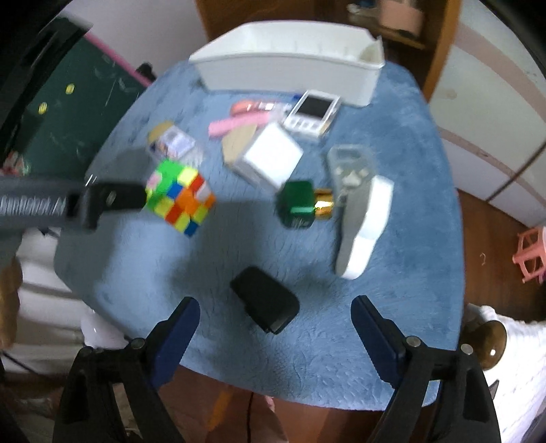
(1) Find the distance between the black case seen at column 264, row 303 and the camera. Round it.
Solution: about 15 cm
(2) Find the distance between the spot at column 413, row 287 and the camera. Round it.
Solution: about 16 cm
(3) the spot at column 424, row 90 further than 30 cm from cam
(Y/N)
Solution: Y
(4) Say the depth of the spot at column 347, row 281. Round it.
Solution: about 17 cm
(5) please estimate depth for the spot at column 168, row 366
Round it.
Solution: about 7 cm
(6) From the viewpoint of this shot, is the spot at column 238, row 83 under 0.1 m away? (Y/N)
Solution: N
